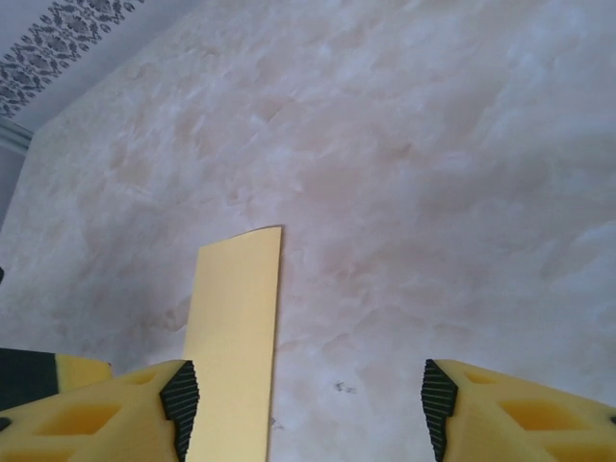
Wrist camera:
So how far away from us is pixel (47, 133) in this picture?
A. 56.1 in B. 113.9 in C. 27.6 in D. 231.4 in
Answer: C.
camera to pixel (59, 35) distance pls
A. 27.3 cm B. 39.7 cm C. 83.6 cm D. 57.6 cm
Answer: D.
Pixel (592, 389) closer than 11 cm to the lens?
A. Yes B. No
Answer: B.
